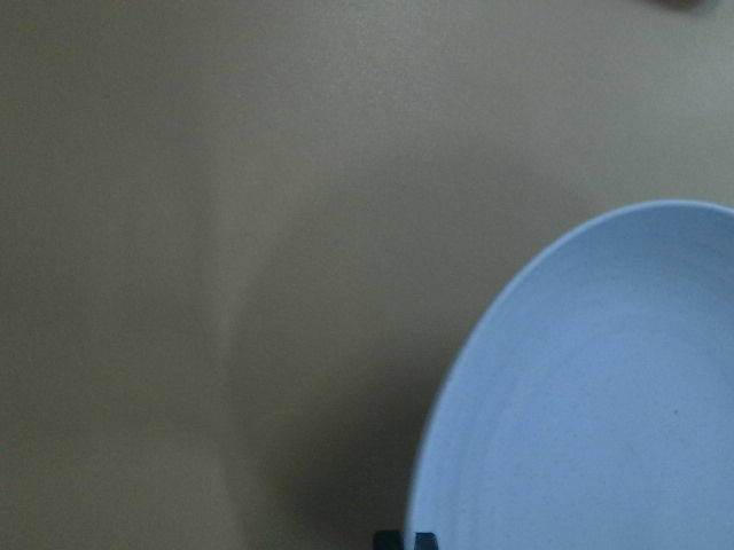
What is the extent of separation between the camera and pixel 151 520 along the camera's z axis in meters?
0.19

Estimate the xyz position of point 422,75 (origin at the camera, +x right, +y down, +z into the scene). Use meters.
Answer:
(0.025, -0.092, 0.242)

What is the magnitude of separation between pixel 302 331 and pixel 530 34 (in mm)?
187

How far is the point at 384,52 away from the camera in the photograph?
236mm

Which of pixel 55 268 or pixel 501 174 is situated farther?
pixel 501 174

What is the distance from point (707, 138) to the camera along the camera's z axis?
30.9 centimetres

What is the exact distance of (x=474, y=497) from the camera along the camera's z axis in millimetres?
170

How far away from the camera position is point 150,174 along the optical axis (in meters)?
0.20

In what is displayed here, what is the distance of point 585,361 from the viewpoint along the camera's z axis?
18.8 centimetres

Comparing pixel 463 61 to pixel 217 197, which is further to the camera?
pixel 463 61

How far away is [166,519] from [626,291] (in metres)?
0.18

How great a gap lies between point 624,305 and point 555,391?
41 millimetres

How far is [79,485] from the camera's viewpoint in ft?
0.59

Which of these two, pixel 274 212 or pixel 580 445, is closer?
pixel 580 445

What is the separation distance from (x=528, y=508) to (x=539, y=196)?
14.6 cm

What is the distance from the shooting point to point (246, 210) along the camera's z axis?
0.681 ft

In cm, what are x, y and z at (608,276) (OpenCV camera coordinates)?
(8.3, -0.1, 18.4)

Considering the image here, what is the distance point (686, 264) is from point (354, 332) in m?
0.13

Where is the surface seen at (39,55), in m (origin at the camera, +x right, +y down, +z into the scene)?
(-0.115, -0.078, 0.185)

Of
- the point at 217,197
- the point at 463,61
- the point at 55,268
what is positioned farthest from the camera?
the point at 463,61

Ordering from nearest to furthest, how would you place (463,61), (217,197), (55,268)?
(55,268)
(217,197)
(463,61)

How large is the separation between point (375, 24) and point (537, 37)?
0.292ft

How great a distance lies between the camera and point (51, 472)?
0.580ft
